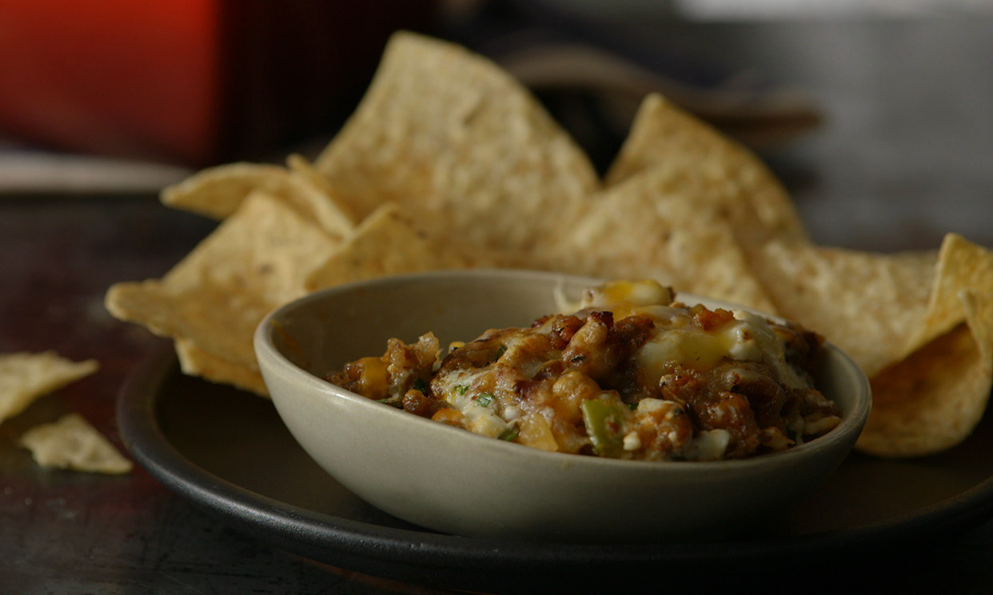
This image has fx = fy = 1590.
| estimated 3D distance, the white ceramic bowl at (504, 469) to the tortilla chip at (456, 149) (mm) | 213 |
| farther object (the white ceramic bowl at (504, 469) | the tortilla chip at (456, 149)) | tortilla chip |
